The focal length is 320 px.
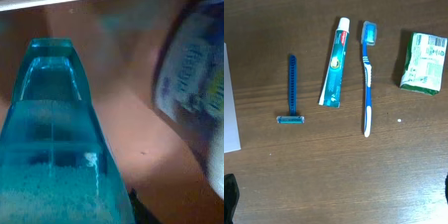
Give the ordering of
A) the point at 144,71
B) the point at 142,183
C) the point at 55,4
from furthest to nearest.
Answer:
1. the point at 142,183
2. the point at 144,71
3. the point at 55,4

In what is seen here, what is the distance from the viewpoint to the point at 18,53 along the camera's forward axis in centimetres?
20.2

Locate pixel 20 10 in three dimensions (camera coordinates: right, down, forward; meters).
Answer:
(-0.057, -0.064, 0.193)

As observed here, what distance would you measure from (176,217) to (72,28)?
0.167 meters

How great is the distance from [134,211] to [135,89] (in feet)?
0.484

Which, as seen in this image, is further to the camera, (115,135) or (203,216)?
(203,216)

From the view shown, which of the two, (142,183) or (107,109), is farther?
(142,183)

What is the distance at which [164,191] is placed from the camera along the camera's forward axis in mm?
257

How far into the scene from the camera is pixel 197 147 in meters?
0.159

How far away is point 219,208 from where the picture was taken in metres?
0.268

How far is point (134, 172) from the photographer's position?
0.248 m

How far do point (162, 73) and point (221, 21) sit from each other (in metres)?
0.050

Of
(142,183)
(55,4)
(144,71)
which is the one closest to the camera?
(55,4)

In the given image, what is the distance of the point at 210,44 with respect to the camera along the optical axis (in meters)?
0.162

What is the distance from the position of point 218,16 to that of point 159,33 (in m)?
0.049

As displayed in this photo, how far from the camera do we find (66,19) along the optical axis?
0.654 ft

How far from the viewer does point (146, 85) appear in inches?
8.83

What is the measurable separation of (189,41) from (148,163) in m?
0.099

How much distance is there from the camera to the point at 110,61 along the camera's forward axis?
0.703 feet

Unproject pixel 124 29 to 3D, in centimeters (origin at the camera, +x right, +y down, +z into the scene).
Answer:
(0.7, -5.3, 20.8)

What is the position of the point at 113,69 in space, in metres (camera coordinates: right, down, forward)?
(0.000, -0.028, 0.217)

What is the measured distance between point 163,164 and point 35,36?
0.131m

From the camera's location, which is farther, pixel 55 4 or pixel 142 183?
pixel 142 183
